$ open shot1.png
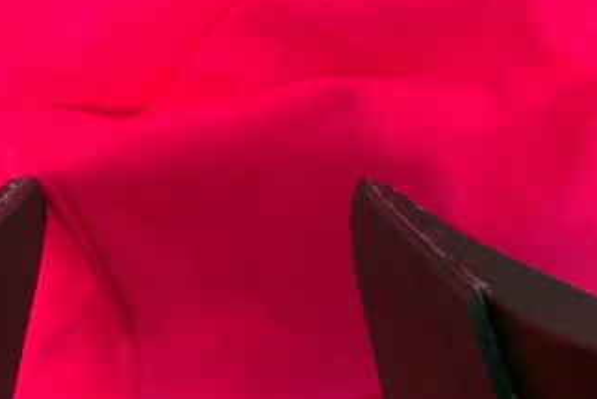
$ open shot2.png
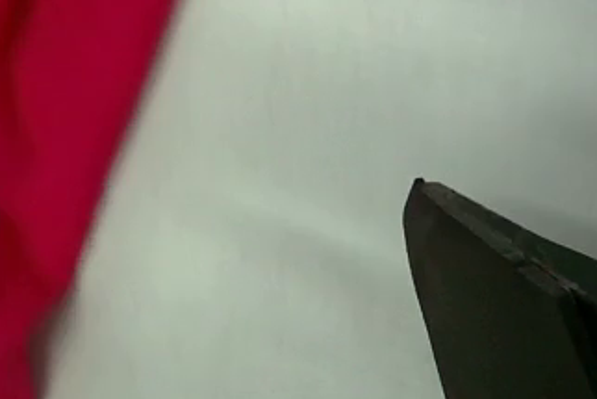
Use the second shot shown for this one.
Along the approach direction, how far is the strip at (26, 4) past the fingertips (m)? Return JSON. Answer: {"value_m": 0.133}
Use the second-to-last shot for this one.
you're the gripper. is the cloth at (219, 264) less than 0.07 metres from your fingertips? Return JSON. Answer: {"value": true}
